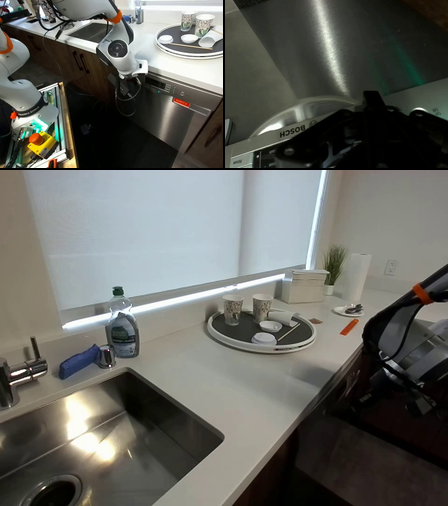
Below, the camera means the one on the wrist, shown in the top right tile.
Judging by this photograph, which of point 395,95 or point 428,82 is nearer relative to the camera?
point 395,95

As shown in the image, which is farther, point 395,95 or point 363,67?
point 363,67

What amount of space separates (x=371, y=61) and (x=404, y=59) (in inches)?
2.19

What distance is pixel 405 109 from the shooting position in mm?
211

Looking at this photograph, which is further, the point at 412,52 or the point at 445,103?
the point at 412,52

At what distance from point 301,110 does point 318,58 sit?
0.417 ft

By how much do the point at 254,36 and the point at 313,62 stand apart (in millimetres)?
254

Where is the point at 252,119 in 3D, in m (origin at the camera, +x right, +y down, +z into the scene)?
(-0.133, 0.056, 0.273)

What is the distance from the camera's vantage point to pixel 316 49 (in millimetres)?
371

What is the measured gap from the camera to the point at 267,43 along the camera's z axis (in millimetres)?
441

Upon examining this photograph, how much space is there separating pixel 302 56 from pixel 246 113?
0.511ft

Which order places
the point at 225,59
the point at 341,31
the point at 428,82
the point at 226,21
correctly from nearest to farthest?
the point at 428,82, the point at 341,31, the point at 225,59, the point at 226,21

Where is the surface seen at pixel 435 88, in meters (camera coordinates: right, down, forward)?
(0.130, 0.006, 0.223)

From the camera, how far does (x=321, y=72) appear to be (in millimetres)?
314

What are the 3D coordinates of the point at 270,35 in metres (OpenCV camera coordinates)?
(-0.183, -0.134, 0.475)

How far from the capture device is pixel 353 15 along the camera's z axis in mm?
447

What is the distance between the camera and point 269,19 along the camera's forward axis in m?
0.560

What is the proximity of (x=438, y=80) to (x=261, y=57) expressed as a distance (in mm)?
361

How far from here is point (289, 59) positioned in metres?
0.369

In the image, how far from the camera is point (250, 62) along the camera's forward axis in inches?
15.57

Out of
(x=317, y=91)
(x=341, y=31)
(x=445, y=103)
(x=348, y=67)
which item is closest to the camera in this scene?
(x=445, y=103)

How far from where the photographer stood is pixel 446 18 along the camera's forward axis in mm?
367

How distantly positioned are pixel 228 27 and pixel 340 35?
1.432ft
